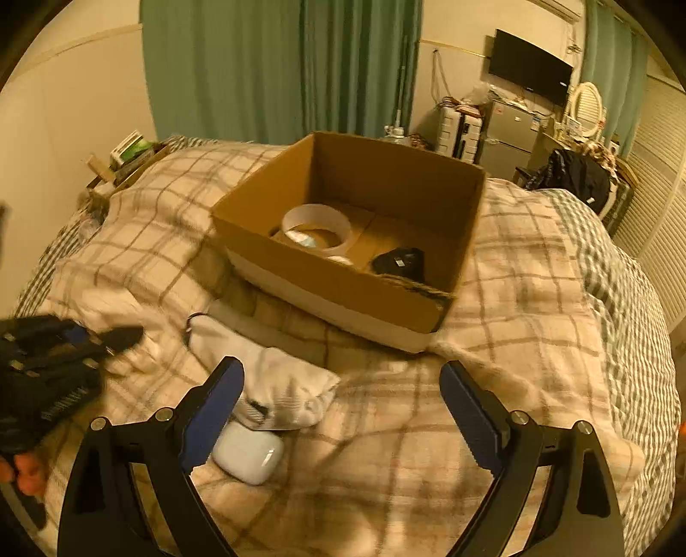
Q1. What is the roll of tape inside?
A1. An open cardboard box

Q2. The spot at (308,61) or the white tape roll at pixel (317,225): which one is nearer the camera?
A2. The white tape roll at pixel (317,225).

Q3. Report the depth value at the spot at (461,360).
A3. About 18.6 centimetres.

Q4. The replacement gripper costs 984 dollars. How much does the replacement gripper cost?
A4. The replacement gripper costs 984 dollars.

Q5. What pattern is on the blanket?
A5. The blanket has a plaid pattern of brownish lines on a pale background.

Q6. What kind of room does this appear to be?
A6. A bedroom

